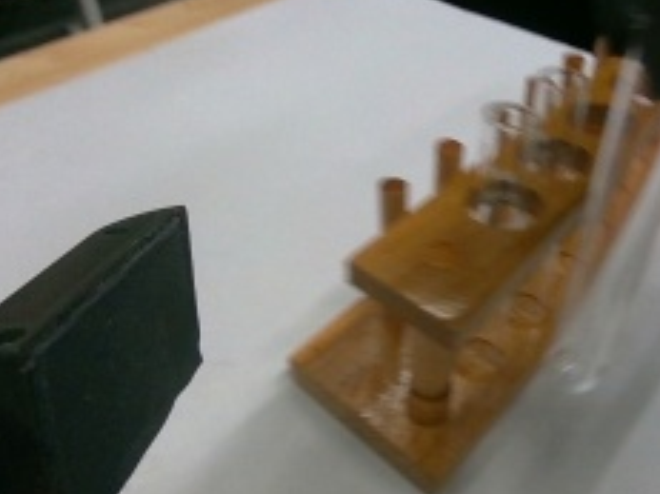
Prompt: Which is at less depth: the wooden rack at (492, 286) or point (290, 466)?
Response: The nearer one is the wooden rack at (492, 286).

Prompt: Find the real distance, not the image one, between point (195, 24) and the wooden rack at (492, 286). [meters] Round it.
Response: I get 0.43 m.

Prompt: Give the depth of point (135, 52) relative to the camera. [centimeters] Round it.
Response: Estimated at 47 cm.

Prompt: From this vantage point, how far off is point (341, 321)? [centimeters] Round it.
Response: Close to 24 cm.

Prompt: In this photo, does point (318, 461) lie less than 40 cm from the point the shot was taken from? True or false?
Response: True

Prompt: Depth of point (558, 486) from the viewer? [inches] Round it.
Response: Maybe 8 in.

